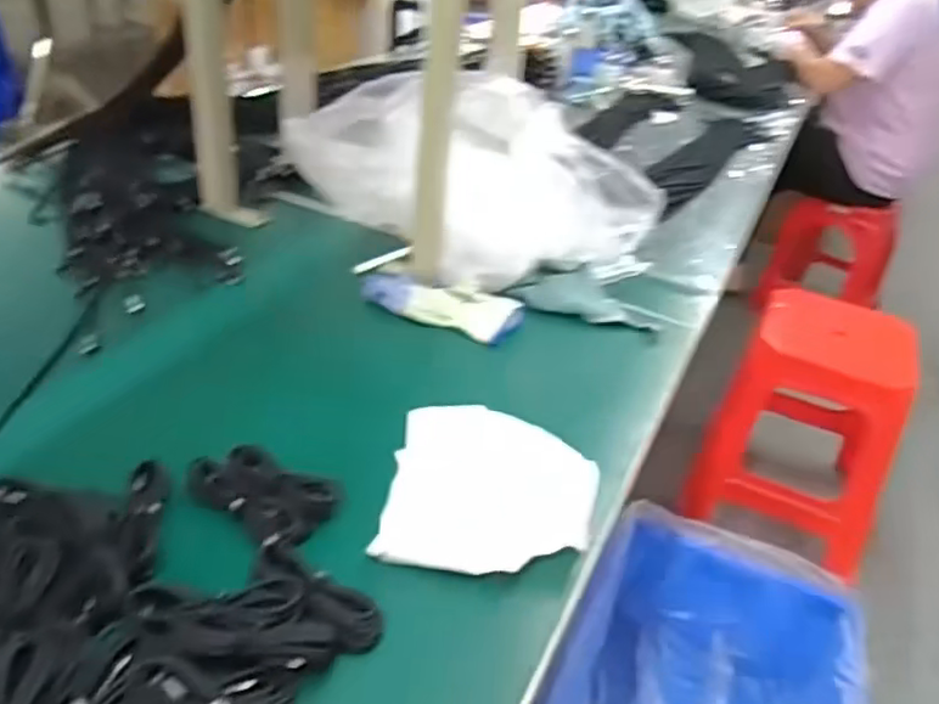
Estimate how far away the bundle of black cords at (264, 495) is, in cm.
60.5
